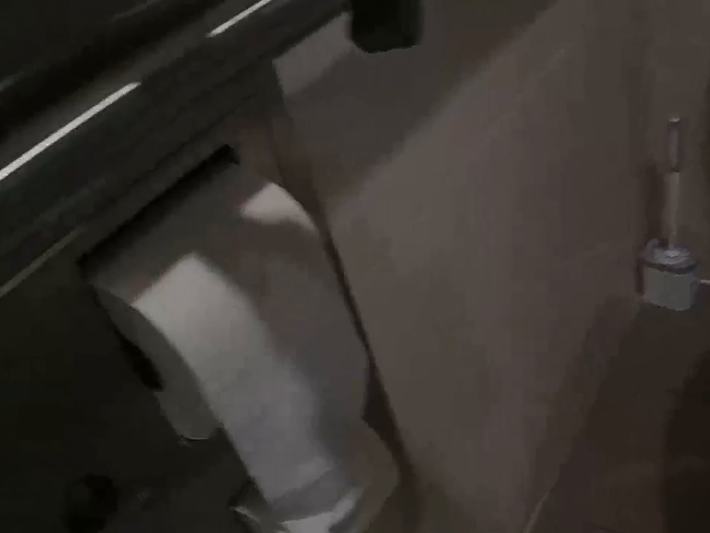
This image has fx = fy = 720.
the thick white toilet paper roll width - 0.128m
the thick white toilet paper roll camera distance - 0.390m
